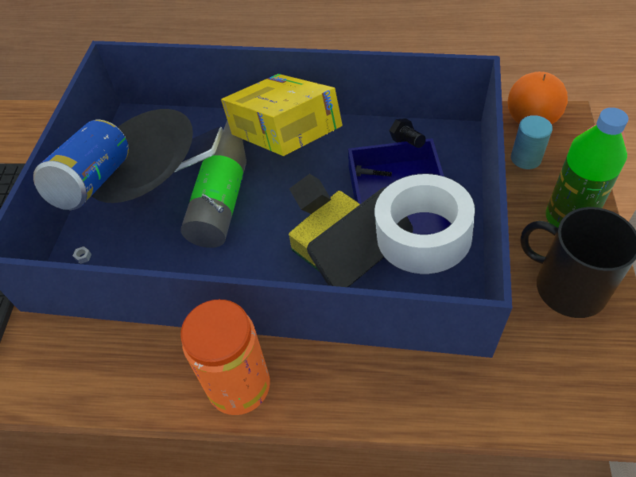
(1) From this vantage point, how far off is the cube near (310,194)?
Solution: ~30.7 inches
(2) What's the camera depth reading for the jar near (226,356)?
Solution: ~23.2 inches
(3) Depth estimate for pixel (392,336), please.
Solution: ~28.2 inches
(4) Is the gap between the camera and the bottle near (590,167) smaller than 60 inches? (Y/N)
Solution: Y
